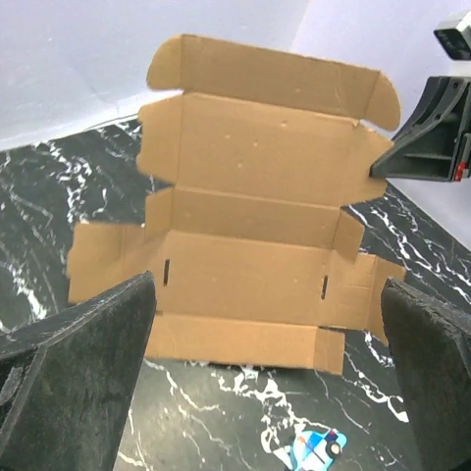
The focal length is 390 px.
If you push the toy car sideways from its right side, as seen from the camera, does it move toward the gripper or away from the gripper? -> Toward the gripper.
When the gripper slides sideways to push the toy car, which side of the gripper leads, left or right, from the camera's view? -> Right.
